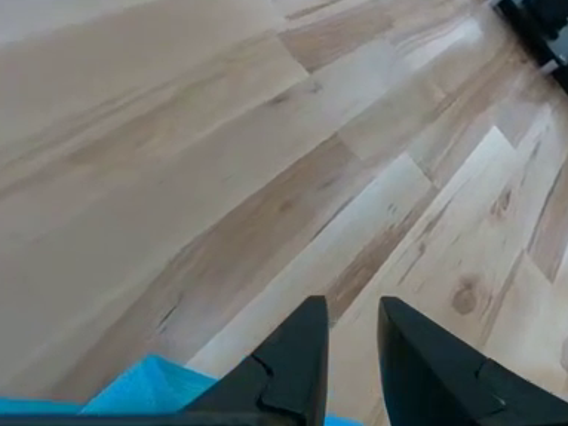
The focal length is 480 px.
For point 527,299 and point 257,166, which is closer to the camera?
point 257,166

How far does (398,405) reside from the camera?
0.087 m

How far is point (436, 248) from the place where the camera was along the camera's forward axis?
0.353m

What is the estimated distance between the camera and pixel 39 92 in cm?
25.5

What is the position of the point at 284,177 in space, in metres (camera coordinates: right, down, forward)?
(0.000, -0.022, 0.311)

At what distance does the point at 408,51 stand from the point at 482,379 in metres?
0.438

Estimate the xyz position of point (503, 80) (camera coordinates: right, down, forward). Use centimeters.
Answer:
(24.9, -14.9, 53.4)

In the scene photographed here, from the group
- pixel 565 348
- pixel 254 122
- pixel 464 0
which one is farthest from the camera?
pixel 464 0

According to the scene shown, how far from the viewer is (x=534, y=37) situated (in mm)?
601

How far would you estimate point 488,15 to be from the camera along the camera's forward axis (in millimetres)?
589

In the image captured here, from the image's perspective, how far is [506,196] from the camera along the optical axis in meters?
0.433

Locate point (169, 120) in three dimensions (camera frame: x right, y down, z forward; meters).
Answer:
(-0.066, -0.053, 0.287)

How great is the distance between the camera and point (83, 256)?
0.229 metres

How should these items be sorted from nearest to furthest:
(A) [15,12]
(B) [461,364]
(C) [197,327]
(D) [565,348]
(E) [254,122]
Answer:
(B) [461,364] < (C) [197,327] < (A) [15,12] < (E) [254,122] < (D) [565,348]

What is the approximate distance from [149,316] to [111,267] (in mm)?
29

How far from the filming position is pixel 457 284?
349 millimetres

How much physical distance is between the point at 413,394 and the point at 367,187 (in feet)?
0.900

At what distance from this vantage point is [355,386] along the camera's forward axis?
0.877ft

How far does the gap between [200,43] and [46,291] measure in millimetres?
190

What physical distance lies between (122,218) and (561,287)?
37.7 centimetres

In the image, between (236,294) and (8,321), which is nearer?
(8,321)

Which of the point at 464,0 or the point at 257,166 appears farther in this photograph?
the point at 464,0

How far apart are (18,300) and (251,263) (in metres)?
0.113
